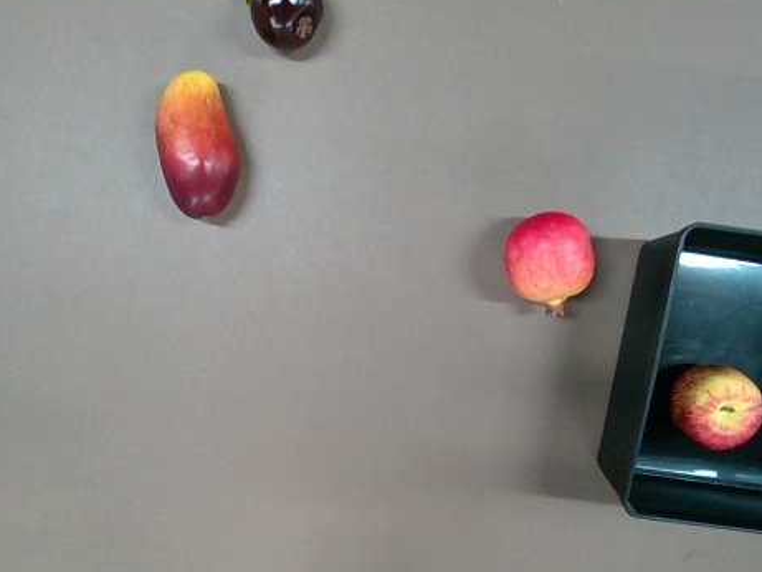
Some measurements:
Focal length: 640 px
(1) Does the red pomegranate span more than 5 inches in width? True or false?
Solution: false
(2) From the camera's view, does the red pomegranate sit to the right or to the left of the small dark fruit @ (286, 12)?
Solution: right
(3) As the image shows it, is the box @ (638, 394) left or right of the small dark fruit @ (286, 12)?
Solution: right
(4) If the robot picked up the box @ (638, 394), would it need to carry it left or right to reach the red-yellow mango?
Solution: left
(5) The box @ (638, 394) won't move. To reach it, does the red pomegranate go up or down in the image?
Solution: down
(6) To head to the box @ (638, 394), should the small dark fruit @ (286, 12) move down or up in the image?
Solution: down
